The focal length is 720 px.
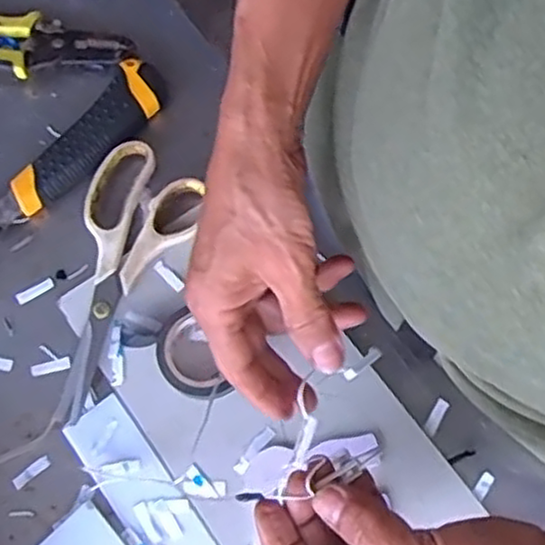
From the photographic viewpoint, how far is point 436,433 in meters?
0.454

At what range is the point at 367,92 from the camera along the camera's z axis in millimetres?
319

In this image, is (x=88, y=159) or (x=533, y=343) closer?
(x=533, y=343)

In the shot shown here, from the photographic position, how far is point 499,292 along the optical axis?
278 mm

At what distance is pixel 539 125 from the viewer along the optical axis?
0.247 metres

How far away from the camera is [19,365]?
0.470m

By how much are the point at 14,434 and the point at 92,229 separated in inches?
5.50

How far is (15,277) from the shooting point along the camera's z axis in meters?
0.487

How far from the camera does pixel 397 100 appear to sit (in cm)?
29.0

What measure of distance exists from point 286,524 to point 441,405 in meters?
0.144

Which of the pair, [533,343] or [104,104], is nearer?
[533,343]

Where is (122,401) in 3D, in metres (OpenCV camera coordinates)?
(-0.095, 0.081, 0.458)

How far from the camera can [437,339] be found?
1.129ft

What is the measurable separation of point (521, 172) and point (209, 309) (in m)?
0.173

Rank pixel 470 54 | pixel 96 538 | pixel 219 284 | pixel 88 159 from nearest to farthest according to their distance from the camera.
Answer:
pixel 470 54, pixel 219 284, pixel 96 538, pixel 88 159

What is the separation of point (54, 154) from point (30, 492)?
221 mm

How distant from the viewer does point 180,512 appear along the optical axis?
44.0 cm

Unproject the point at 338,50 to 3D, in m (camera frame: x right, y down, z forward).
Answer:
(0.035, -0.118, 0.382)

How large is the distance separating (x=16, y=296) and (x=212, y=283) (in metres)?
0.190

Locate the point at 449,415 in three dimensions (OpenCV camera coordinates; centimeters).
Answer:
(11.2, 9.0, 45.8)

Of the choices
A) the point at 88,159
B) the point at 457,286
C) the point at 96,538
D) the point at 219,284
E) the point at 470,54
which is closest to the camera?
the point at 470,54

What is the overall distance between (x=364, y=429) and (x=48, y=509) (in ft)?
0.654

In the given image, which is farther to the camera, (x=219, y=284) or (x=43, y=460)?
(x=43, y=460)
